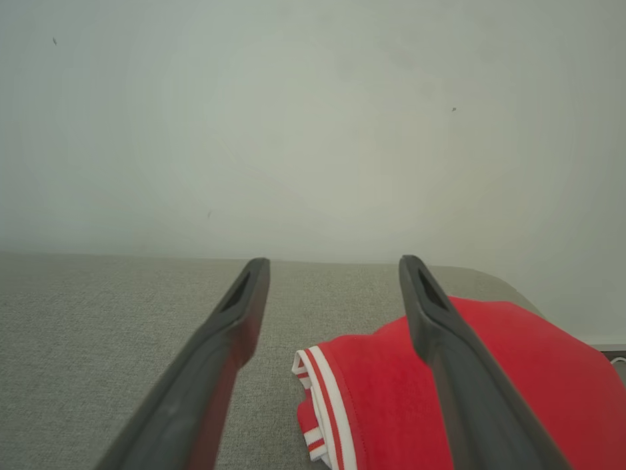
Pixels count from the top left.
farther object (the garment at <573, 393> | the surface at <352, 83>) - the surface at <352, 83>
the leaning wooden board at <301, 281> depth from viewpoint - no leaning wooden board in this image
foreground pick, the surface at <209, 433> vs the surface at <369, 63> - the surface at <209, 433>
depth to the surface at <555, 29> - 42.2 cm
